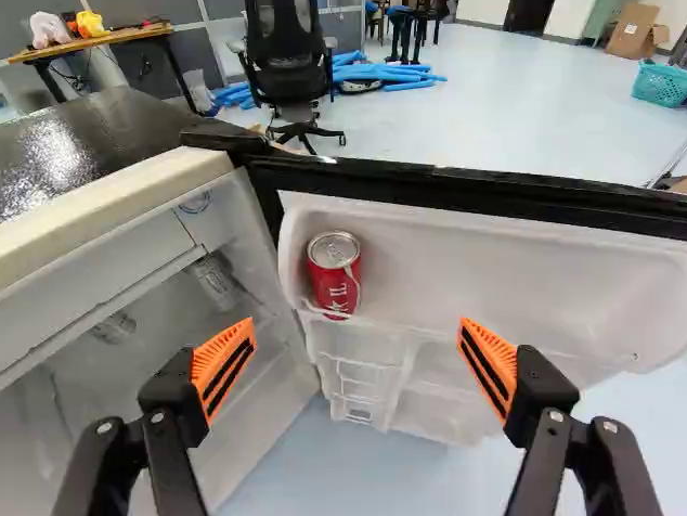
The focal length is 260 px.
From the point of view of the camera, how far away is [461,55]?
3849 mm

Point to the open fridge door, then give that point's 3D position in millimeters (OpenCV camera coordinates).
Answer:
[483,190], at (119, -57, 216)

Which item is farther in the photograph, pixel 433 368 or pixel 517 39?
pixel 517 39

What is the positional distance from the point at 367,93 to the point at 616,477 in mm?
3312

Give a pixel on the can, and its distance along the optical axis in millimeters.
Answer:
[333,271], 254 millimeters

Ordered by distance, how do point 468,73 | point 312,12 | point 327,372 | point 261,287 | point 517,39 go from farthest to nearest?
1. point 517,39
2. point 468,73
3. point 312,12
4. point 261,287
5. point 327,372

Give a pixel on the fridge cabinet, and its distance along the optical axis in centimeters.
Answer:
(95,216), 20.9 centimeters

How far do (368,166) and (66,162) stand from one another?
0.985ft

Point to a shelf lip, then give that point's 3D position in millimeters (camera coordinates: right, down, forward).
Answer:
(371, 321), at (33, 76, 307)

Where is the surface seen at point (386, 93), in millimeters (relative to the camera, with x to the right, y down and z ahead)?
(462, -1757, 2810)

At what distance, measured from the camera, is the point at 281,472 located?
0.690m

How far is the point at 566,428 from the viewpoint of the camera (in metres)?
0.094

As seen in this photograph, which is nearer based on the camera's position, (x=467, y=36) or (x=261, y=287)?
(x=261, y=287)

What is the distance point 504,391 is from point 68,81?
11.392 ft

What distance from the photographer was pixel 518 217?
22.3cm

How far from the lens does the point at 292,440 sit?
0.739m

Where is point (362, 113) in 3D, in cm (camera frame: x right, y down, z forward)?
(18.1, -135.5, 246.8)

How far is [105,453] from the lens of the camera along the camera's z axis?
0.301 ft

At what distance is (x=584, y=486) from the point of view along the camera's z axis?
3.61 inches

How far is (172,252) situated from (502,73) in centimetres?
434.2

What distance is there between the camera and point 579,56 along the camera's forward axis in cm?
381.9
